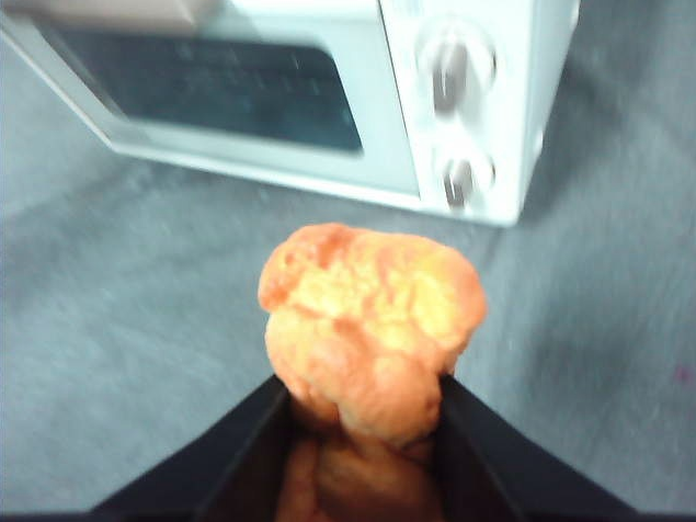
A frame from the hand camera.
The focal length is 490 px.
Please estimate how far pixel (286, 251) lies from the bread at (372, 322). In inches, please. Return JSON. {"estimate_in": 1.1}
Could you work out the distance between pixel (544, 384) and pixel (572, 397)? In inches, please. Return JSON. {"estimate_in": 0.7}
Based on this photo, what's the distance between pixel (54, 56) and pixel (494, 299)? In inches, please. Return JSON. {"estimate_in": 14.7}
depth of the bread at (372, 322)
In inches, please. Return JSON. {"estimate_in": 4.1}
Distance from camera to pixel (286, 251): does it exceed 2 inches? Return JSON. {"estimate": true}
Between pixel (126, 375) and pixel (213, 430), what's the distance? In inches, please. Return JSON. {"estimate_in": 12.9}
Find the distance between pixel (572, 397) and the camera. In inches, please. Return JSON. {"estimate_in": 11.5}
